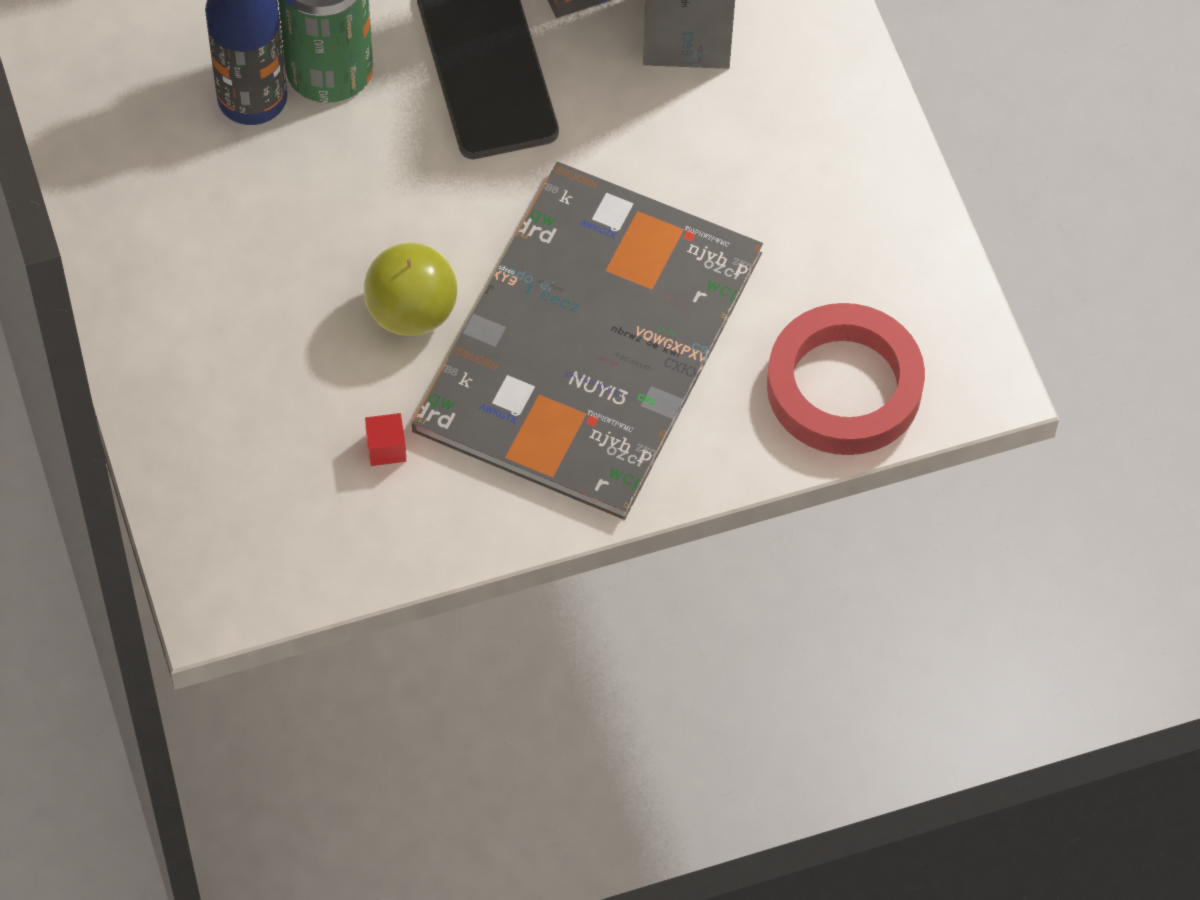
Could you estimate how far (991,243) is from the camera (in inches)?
134.00

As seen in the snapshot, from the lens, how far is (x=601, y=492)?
2.564 meters

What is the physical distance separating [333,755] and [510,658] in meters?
0.178

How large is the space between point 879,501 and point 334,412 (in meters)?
0.802

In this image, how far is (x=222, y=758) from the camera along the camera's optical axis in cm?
314.4

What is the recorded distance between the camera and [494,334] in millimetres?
2623

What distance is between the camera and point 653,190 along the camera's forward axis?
8.858 ft

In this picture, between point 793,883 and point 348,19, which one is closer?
point 793,883

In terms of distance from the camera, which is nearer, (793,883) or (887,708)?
(793,883)

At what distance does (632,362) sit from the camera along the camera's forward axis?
261.4cm

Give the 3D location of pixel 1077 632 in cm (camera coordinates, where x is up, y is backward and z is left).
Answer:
(-16.1, -321.4, -42.0)

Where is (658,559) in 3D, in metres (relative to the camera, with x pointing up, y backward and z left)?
(-0.097, -3.241, -0.052)

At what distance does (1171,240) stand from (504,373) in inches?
39.80

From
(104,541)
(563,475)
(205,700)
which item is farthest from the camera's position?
(205,700)

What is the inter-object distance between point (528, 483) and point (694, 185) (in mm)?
278

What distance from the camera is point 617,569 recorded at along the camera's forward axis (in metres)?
3.236

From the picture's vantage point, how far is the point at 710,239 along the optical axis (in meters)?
2.664
